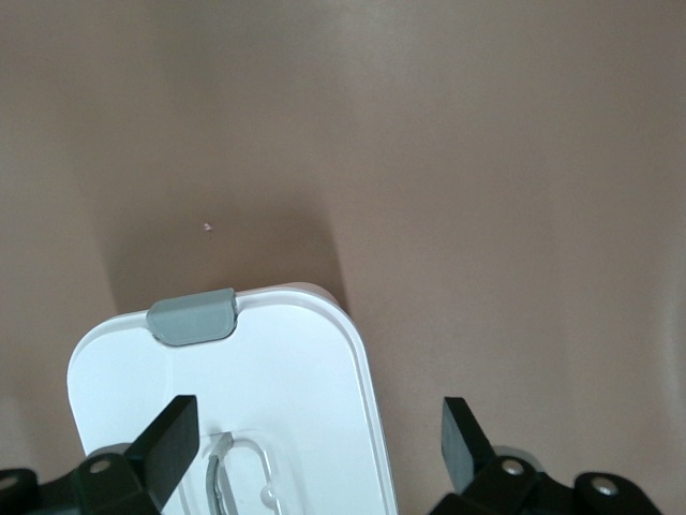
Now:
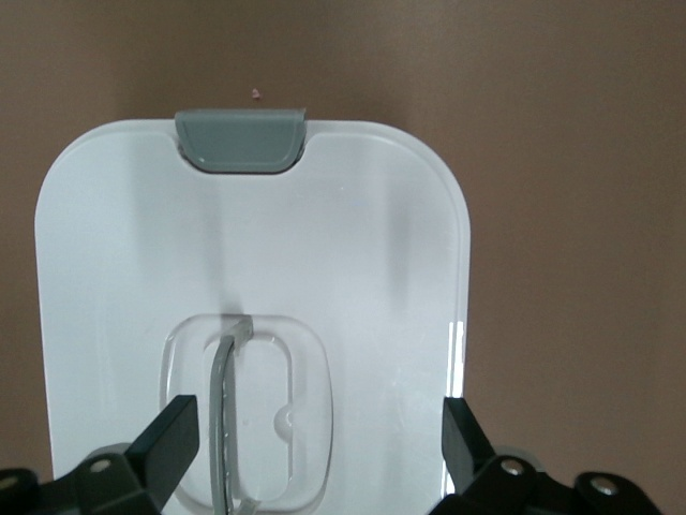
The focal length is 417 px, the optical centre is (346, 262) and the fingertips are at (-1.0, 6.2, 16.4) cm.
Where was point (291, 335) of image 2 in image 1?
[259, 437]
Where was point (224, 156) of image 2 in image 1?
[185, 335]
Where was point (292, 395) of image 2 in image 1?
[269, 476]
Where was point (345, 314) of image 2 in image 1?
[291, 420]
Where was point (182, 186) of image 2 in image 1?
[162, 360]
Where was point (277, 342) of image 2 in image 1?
[250, 445]
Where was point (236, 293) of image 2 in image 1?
[215, 420]
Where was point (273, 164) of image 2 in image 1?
[219, 334]
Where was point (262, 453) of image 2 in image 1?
out of view
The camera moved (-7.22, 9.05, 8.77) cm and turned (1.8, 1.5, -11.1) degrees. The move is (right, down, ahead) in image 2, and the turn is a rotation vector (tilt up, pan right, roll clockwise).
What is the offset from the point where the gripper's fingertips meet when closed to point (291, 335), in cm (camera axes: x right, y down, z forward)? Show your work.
Same point in image 1: (259, 437)
Lens distortion: small
Corrected for the turn = (259, 437) rotated by (-1.8, -1.5, 11.1) degrees = (212, 432)
Parallax in y = 432 − 335 = 97 px
Pixels from centre = 432 − 262 = 170 px
Depth = (focal length × move down − pixels from centre × move ahead) ÷ parallax = (417 × 9.05 − 170 × 8.77) ÷ 97 = (3773.85 − 1490.9) ÷ 97 = 2282.95 ÷ 97 = 23.5 cm
Right of the camera = (x − centre x) × depth ÷ focal length = (291 − 346) × 23.5 ÷ 417 = -3.1 cm
Down from the camera = (y − centre y) × depth ÷ focal length = (335 − 262) × 23.5 ÷ 417 = 4.1 cm
From the fingertips = (right, down, depth) − fingertips = (-3.1, 4.1, 23.5) − (-1.0, 6.2, 16.4) = (-2.1, -2.1, 7.1) cm
Between the fingers? no
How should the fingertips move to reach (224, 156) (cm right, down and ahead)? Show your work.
Same point in image 1: (185, 335)
Lens distortion: small
Corrected for the turn = (185, 335) rotated by (-1.8, -1.5, 11.1) degrees = (159, 315)
Parallax in y = 315 − 156 = 159 px
Pixels from centre = 315 − 262 = 53 px
Depth = (focal length × move down − pixels from centre × move ahead) ÷ parallax = (417 × 9.05 − 53 × 8.77) ÷ 159 = (3773.85 − 464.81) ÷ 159 = 3309.04 ÷ 159 = 20.8 cm
Right of the camera = (x − centre x) × depth ÷ focal length = (224 − 346) × 20.8 ÷ 417 = -6.1 cm
Down from the camera = (y − centre y) × depth ÷ focal length = (156 − 262) × 20.8 ÷ 417 = -5.3 cm
From the fingertips = (right, down, depth) − fingertips = (-6.1, -5.3, 20.8) − (-1.0, 6.2, 16.4) = (-5.1, -11.5, 4.4) cm
Between the fingers? no
